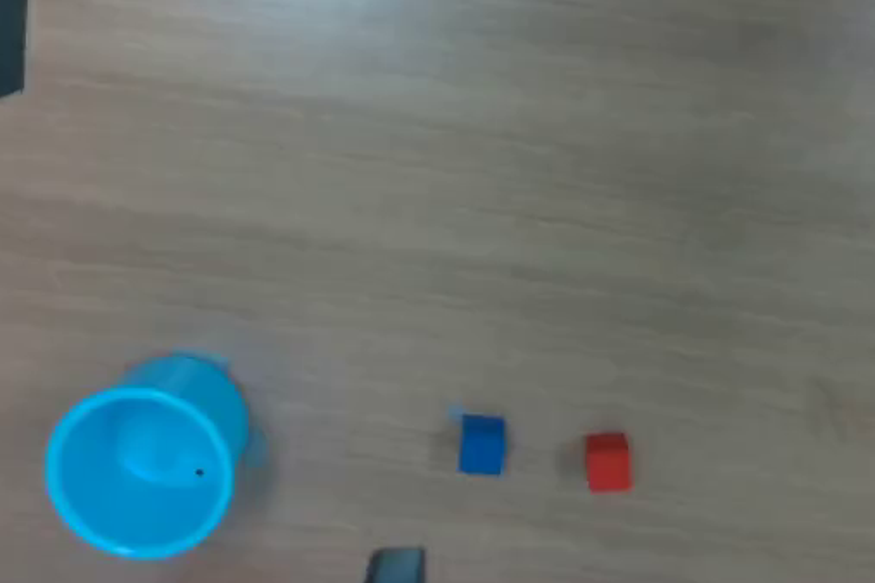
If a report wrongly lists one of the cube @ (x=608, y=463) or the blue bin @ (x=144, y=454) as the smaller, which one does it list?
the blue bin
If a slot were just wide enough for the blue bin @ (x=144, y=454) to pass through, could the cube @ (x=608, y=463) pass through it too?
yes
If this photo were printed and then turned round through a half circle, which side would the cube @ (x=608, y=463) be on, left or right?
left
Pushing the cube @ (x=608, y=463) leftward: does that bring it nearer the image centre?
yes
